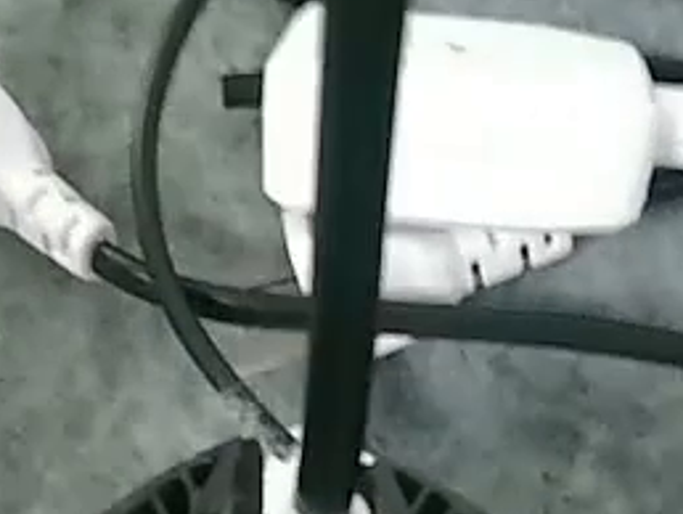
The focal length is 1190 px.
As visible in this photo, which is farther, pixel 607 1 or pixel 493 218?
pixel 607 1

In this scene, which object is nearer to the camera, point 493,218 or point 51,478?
point 493,218

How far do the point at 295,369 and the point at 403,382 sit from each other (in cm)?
1.6

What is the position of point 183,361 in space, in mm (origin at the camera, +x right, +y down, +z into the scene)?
(-24, 16, 180)

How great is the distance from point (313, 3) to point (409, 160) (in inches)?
1.82

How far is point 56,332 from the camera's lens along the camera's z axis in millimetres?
184

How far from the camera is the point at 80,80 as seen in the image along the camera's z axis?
0.632 ft

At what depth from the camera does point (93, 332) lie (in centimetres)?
18.3

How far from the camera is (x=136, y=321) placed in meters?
0.182

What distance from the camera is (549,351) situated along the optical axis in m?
0.171

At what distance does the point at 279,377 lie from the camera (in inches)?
6.96

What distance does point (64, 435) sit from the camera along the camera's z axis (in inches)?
7.10

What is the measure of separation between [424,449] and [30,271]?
2.65 inches

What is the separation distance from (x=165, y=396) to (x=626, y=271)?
0.071 meters

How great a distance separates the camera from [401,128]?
0.151 m

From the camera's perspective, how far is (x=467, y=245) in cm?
16.4

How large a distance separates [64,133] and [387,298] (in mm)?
62

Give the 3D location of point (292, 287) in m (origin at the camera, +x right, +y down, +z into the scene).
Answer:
(-0.007, 0.005, 0.179)

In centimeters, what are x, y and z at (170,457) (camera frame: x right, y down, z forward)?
(-2.5, 3.0, 17.7)
